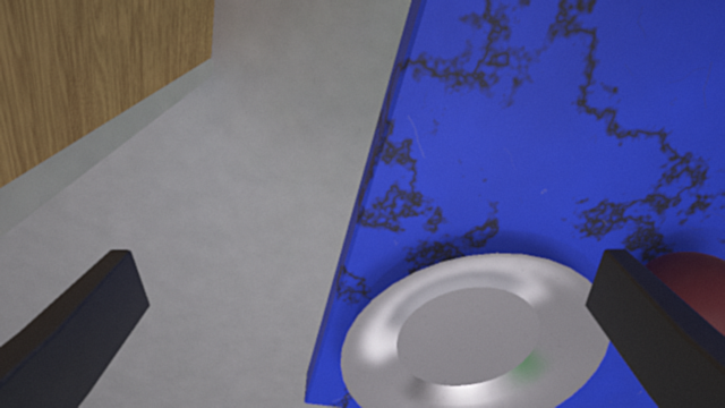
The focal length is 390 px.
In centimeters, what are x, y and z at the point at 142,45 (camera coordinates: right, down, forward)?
(-34.7, -24.9, 61.9)

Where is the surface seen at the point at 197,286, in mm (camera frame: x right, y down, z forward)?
(-576, 287, 1373)

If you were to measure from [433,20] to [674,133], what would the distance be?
13.7cm

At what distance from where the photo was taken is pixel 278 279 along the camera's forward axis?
137.1 centimetres

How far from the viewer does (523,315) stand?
0.253 m

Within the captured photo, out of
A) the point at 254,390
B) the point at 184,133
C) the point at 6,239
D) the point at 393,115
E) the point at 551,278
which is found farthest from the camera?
the point at 254,390

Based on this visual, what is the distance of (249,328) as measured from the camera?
4.874ft

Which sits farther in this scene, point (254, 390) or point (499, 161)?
point (254, 390)

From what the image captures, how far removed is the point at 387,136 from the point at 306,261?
1.183 m

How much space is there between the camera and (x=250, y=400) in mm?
1708

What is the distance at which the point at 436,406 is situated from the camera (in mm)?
287

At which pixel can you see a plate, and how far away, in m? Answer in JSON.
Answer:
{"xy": [475, 337], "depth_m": 0.262}

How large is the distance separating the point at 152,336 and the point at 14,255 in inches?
20.39

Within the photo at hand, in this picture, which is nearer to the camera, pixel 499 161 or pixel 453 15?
pixel 453 15

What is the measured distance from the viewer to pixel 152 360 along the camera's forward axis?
1556mm

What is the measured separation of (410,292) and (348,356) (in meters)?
0.060

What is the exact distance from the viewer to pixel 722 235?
23.1cm

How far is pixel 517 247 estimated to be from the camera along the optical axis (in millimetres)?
230
